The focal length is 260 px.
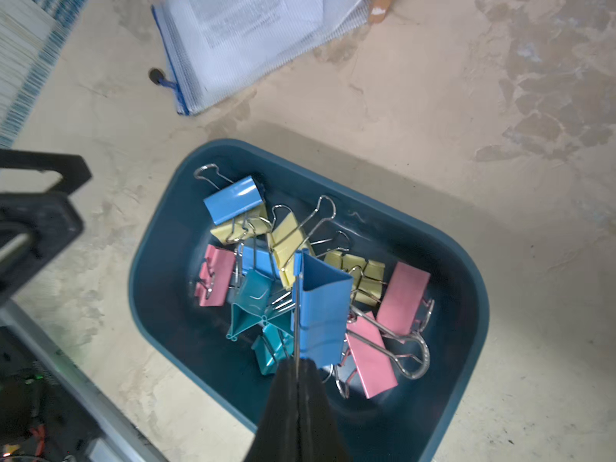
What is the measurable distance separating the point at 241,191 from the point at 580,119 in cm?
28.2

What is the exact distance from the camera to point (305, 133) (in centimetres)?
26.5

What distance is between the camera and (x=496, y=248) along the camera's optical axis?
0.706 ft

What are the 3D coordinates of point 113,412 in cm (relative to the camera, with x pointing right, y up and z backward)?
(-20.8, -18.0, -26.8)

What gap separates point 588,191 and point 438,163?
10.6cm

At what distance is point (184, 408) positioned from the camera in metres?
0.252

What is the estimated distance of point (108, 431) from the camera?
0.263 meters

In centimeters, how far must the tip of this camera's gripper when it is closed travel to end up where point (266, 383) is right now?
13.5

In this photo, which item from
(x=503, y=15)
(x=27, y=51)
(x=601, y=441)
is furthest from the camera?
(x=27, y=51)

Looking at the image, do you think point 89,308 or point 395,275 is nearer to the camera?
point 395,275

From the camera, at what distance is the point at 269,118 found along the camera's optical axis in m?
0.276

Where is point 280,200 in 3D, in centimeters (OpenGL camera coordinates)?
(-2.8, 2.9, -25.7)

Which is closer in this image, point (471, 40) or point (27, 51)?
point (471, 40)

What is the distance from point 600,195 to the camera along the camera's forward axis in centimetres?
20.6

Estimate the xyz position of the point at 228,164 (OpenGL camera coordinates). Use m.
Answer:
(-0.073, 0.056, -0.234)

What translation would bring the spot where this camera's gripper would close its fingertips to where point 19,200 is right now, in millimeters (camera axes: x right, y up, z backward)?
(-88, 59, 17)

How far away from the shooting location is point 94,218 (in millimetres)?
309

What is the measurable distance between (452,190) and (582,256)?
9.8 centimetres

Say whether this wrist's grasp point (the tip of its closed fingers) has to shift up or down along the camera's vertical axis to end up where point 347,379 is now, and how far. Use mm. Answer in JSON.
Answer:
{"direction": "down", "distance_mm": 67}

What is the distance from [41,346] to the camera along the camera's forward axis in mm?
300

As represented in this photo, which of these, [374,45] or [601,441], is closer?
[601,441]

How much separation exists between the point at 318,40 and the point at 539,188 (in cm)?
24.1

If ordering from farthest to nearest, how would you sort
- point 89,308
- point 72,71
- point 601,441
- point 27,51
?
point 27,51 → point 72,71 → point 89,308 → point 601,441

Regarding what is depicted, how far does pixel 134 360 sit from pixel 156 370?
0.030 metres

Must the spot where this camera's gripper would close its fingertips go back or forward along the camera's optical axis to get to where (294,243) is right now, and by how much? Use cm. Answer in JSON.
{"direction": "forward", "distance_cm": 11.1}

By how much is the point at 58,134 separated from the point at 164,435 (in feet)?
1.267

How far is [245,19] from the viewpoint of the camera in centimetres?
29.5
